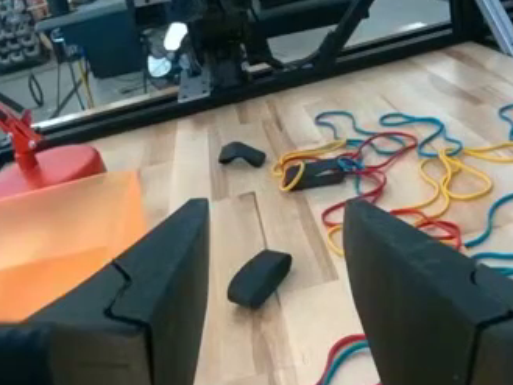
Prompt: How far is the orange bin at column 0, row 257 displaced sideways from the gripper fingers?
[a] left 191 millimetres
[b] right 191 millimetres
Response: a

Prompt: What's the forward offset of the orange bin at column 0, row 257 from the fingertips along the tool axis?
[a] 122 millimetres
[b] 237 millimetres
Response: b

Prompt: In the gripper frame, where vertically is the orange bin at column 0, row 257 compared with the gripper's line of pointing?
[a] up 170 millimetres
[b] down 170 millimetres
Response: b

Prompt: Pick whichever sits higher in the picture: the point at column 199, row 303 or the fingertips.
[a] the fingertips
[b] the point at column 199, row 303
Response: a

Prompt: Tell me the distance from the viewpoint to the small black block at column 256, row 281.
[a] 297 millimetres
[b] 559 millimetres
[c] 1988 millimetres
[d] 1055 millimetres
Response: a

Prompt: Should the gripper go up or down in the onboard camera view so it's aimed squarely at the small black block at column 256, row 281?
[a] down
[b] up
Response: a

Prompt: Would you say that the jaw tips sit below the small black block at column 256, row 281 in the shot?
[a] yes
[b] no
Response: b

